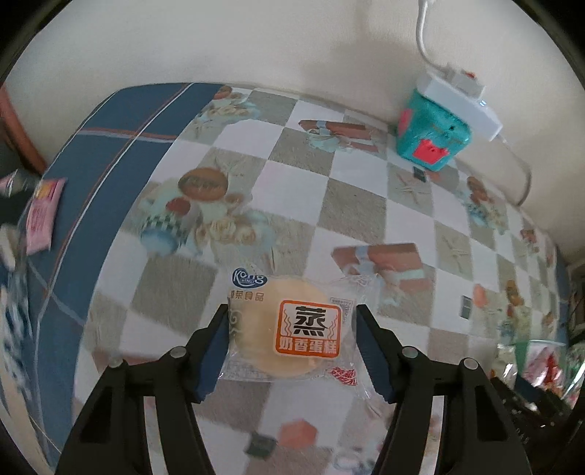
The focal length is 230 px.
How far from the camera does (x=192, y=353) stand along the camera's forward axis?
0.07 m

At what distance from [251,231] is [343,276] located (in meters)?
0.09

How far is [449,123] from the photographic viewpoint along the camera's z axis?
17.7 cm

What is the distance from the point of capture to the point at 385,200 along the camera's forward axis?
0.22m

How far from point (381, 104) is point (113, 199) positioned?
36.6cm

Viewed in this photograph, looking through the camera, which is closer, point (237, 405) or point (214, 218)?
point (237, 405)

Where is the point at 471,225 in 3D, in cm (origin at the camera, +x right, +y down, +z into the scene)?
(24.4, -3.4, 23.1)

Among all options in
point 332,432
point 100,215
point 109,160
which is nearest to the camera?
point 332,432

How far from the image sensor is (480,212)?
9.65 inches

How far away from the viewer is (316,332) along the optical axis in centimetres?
9.4

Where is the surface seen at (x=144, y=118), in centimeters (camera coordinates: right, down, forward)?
(-21.5, -19.4, 23.3)

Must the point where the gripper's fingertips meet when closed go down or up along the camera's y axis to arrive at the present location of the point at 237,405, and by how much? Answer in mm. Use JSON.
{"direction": "down", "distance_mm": 83}

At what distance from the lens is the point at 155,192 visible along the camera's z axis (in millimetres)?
192

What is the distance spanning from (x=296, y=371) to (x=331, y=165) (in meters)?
0.20

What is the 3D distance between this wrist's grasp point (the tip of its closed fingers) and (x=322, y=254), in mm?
73

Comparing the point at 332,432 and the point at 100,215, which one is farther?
the point at 100,215

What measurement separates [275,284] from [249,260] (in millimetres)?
80

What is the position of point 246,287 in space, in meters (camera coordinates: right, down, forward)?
(-0.021, 0.017, 0.104)

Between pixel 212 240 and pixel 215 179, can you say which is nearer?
pixel 212 240

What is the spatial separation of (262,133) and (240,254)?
0.15m

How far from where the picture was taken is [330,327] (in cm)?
9.7

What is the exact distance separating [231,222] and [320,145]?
5.45 inches

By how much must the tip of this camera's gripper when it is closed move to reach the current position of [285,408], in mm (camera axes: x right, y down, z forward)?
(-5, 86, 12)

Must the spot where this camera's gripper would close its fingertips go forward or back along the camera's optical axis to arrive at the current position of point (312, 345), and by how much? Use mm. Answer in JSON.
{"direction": "back", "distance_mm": 38}

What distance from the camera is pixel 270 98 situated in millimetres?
261

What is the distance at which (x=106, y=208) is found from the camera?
0.18 meters

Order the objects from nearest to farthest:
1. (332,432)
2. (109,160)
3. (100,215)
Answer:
(332,432) < (100,215) < (109,160)
